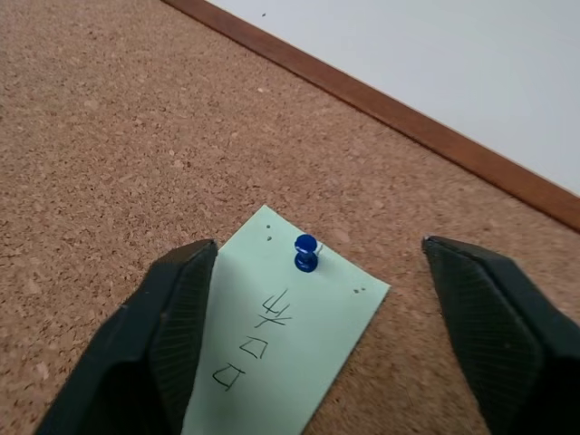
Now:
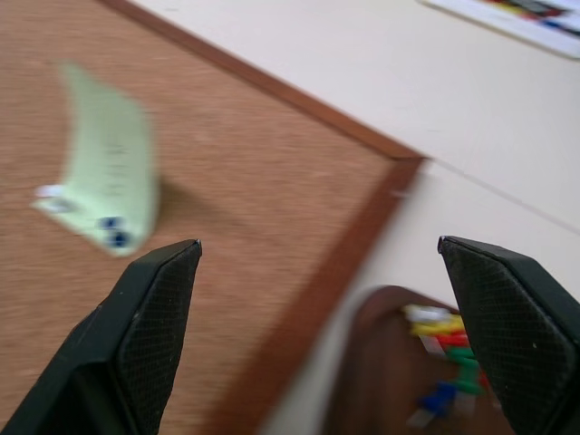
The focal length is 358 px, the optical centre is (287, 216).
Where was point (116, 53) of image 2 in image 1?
[204, 82]
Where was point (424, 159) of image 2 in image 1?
out of view
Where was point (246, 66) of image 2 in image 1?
[386, 101]
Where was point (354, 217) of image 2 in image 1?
out of view
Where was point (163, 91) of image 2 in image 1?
[274, 144]
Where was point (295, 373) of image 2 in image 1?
out of view
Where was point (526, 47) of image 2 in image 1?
out of view
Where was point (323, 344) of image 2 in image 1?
out of view
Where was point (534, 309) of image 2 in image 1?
on the gripper
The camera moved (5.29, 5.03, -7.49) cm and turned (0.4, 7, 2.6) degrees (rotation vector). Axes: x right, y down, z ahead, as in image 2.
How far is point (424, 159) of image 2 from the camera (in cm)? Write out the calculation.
Match in image 1: out of view, so can't triangulate
Estimated depth: about 21.9 cm
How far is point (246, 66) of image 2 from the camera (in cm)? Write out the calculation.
Match in image 1: (386, 101)
Lens distortion: small
Corrected for the turn = (386, 101) rotated by (-0.4, -7, -2.6) degrees = (335, 103)
Disparity in x = 335 - 246 = 89 px
Pixels from centre = 335 - 287 = 48 px
Depth = (focal length * move right - pixels from centre * move ahead) / disparity = (358 * 5.29 - 48 * (-7.49)) / 89 = (1893.82 - (-359.52)) / 89 = 2253.34 / 89 = 25.3 cm
